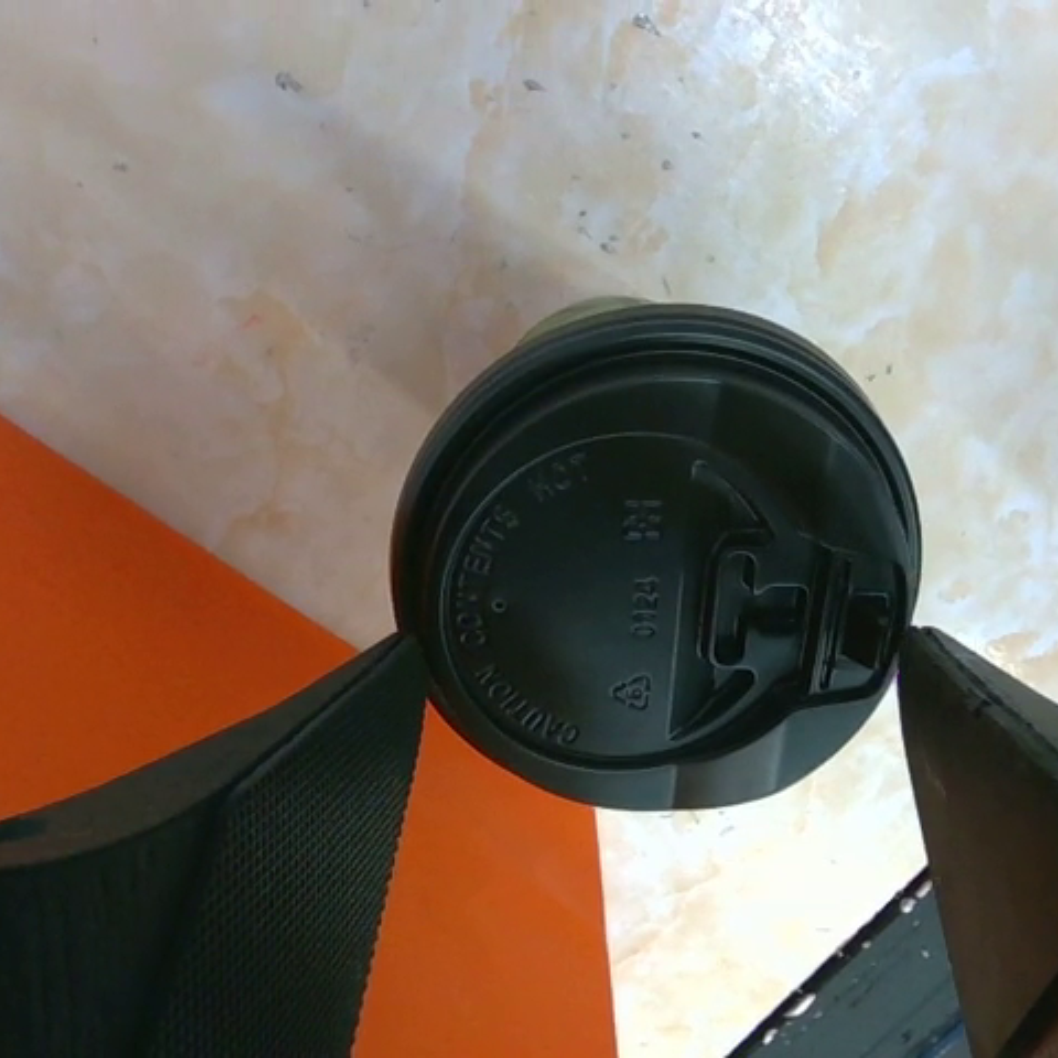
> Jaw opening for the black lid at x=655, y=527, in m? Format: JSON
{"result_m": 0.083}
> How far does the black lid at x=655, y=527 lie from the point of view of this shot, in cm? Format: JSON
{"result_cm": 14.4}
